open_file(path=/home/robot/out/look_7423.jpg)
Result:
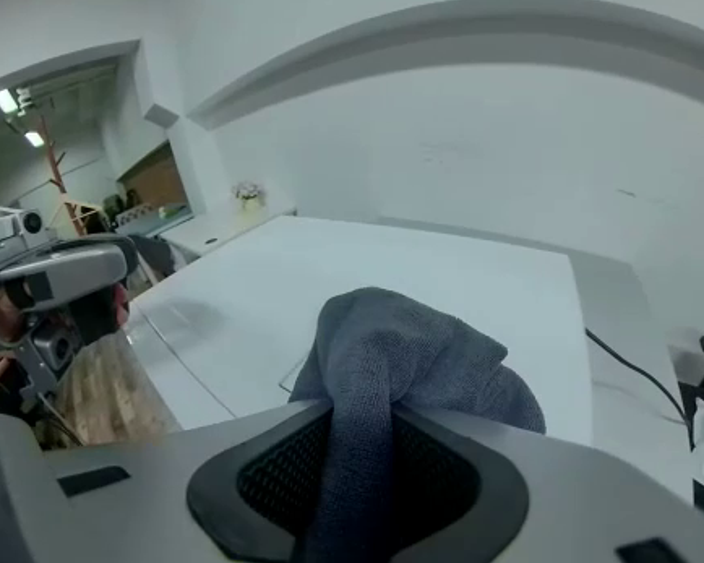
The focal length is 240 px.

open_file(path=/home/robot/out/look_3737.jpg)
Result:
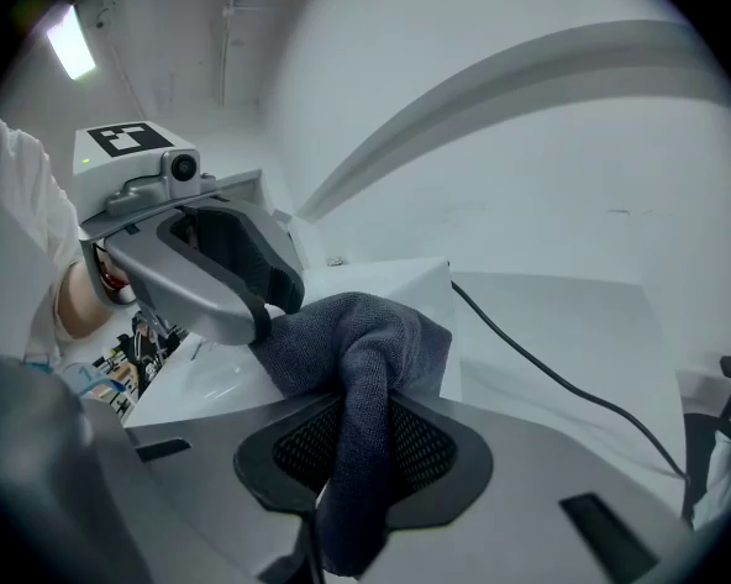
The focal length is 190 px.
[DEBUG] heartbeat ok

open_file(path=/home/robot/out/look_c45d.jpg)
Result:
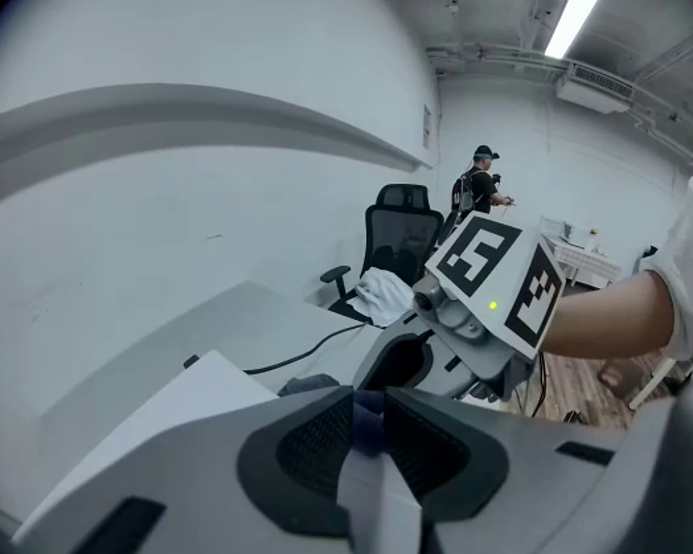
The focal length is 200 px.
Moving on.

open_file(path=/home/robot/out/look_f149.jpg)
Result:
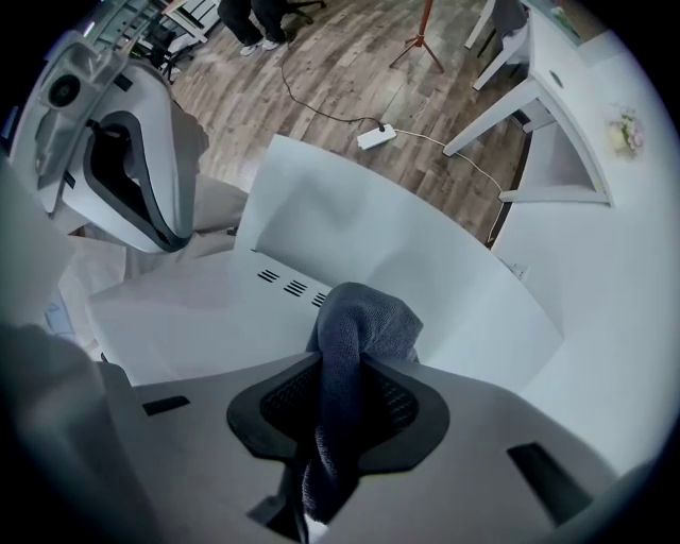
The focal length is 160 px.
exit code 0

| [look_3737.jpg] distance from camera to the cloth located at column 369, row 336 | 4 inches |
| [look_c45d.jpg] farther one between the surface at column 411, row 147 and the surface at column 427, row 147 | the surface at column 427, row 147 |
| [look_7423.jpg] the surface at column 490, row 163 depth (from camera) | 28 inches |
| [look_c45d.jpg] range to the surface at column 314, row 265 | 49 inches |
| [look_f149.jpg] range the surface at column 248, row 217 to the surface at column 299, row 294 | 7 inches |
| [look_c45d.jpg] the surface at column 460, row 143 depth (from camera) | 97 inches |
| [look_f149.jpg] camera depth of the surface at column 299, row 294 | 8 inches |
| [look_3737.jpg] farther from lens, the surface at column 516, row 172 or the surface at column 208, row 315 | the surface at column 516, row 172 |
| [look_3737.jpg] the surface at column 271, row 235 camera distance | 4 inches |
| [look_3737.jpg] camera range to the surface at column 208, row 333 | 3 inches |
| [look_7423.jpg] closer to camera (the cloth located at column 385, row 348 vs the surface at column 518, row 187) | the cloth located at column 385, row 348 |
